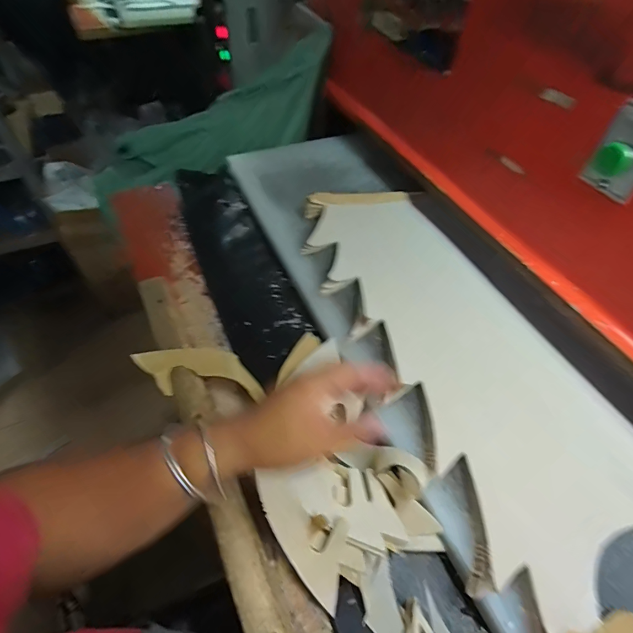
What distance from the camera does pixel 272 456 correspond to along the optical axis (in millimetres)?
294

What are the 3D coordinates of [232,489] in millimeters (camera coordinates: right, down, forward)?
(-90, 185, 418)

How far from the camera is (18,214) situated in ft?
4.922

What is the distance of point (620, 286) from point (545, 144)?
22.3cm

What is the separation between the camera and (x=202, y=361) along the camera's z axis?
19.95 inches

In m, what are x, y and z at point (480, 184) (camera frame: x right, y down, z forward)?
(0.270, -0.218, 0.645)

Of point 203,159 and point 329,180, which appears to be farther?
point 203,159

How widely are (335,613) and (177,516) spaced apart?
19.1 cm

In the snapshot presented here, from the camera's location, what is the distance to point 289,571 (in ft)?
1.330

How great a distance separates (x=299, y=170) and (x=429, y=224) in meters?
0.304

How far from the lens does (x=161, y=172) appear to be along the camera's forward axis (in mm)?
996

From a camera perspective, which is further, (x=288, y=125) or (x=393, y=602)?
(x=288, y=125)

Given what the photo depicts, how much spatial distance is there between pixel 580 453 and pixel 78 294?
1.934 metres

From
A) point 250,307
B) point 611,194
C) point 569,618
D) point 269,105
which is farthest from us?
point 269,105

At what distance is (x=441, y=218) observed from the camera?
2.385 ft

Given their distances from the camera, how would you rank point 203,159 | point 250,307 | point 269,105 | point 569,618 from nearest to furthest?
point 569,618, point 250,307, point 269,105, point 203,159

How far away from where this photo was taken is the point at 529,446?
526 mm

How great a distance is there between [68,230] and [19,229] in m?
0.231

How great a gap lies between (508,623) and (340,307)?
16.28 inches

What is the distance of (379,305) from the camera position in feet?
2.067

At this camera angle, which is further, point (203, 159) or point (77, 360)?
point (77, 360)

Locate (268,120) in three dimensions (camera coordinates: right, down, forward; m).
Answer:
(-0.109, -0.448, 0.895)

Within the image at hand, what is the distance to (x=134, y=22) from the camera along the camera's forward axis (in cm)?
136.8
